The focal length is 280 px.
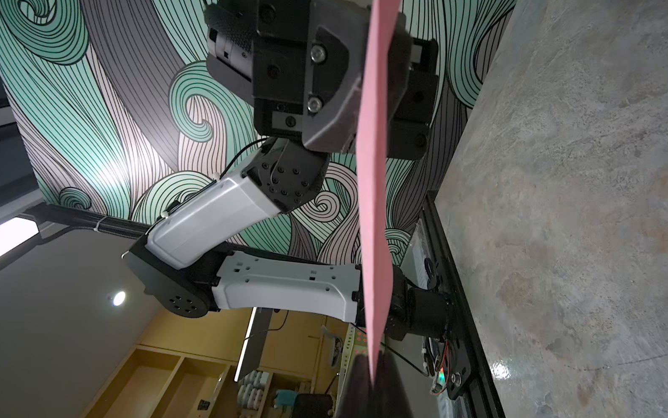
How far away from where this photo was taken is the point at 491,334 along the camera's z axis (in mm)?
315

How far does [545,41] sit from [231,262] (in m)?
0.50

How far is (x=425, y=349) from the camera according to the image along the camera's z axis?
46.8 centimetres

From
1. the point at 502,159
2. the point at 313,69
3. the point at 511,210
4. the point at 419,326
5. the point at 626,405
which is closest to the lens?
the point at 313,69

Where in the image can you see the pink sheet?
(376,175)

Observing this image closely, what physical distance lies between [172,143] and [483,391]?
29.53 inches

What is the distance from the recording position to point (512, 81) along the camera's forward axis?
0.38 m

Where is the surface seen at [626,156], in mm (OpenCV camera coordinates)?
(224, -37, 190)

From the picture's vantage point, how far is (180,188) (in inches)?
30.25

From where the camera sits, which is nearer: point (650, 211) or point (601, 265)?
point (650, 211)

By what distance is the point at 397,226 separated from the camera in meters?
0.74

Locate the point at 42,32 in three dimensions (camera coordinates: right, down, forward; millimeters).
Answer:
(-558, -318, 621)

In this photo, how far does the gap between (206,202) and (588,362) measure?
368 mm

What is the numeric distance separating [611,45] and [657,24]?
0.04 metres

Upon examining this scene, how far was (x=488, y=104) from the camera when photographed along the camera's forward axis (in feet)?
1.46

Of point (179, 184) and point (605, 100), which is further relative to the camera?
point (179, 184)

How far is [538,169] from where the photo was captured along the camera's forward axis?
0.941ft

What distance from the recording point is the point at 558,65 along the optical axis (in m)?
0.28
